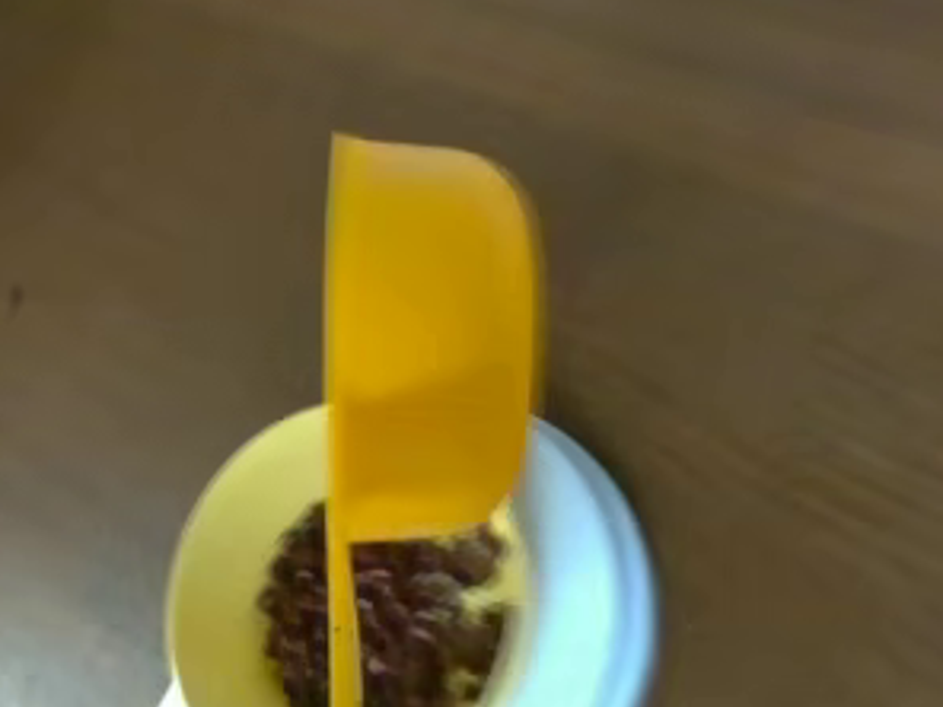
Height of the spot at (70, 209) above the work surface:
0.0 centimetres
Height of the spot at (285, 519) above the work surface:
6.0 centimetres
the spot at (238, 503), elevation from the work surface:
7.7 centimetres
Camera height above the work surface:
34.8 centimetres
